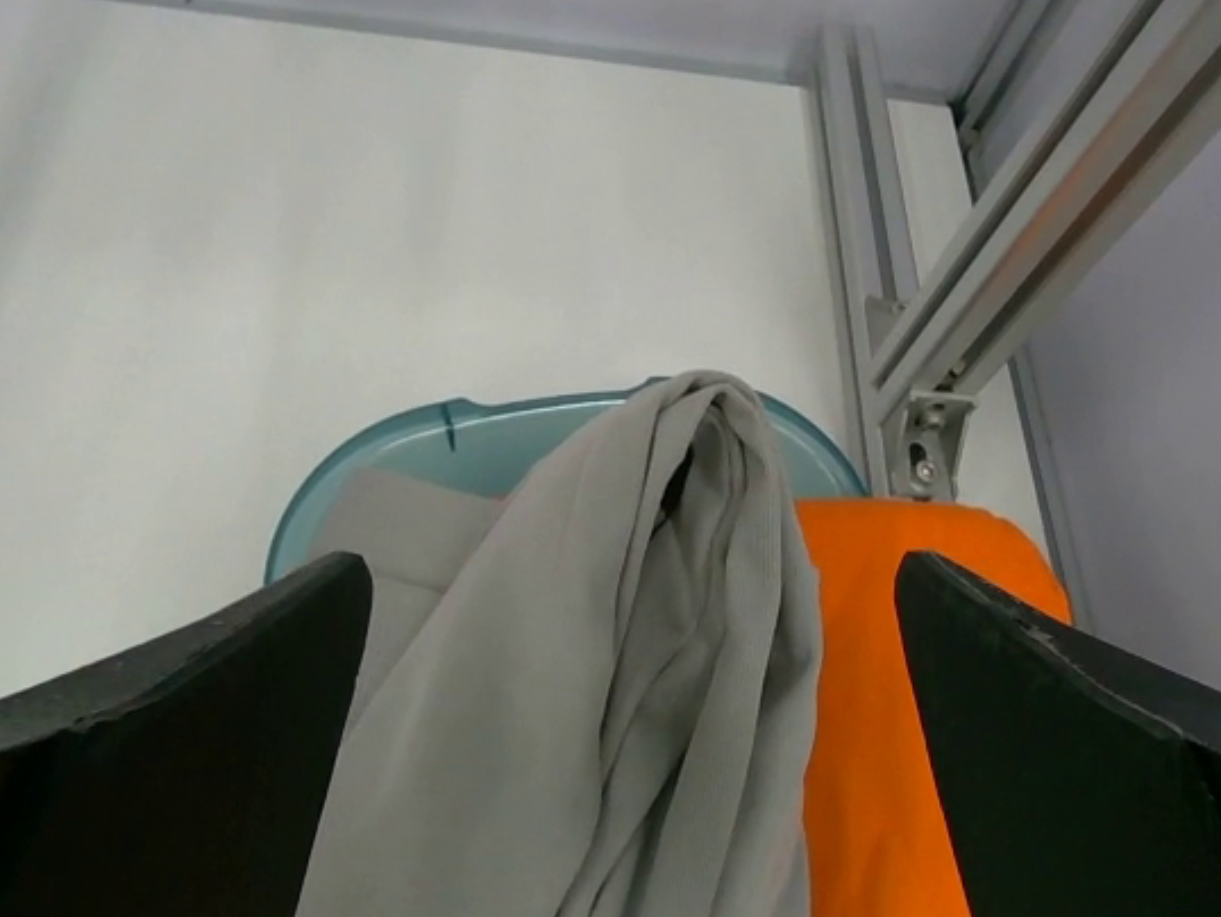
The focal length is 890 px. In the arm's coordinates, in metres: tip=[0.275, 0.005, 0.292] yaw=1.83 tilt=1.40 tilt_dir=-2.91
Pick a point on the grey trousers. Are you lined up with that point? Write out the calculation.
Grey trousers: at (570, 779)
Where the gripper would land if lowered straight down: (584, 698)
Gap right in the image ≈ -0.003 m
Gap up in the image ≈ -0.019 m
Image right, in the arm's axes = (cos(yaw), sin(yaw)) = (cos(1.83), sin(1.83)) = (-0.256, 0.967)
Image up, in the arm's axes = (-sin(yaw), cos(yaw)) = (-0.967, -0.256)
Move = gap right × image right + gap up × image up = -0.003 × (-0.256, 0.967) + (-0.019) × (-0.967, -0.256) = (0.019, 0.002) m
New position = tip + move = (0.275, 0.005) + (0.019, 0.002) = (0.294, 0.007) m
Distance to move = √(0.019² + 0.002²) = 0.019 m
Lined up (within 0.02 m)? 0.019 < 0.02, so yes
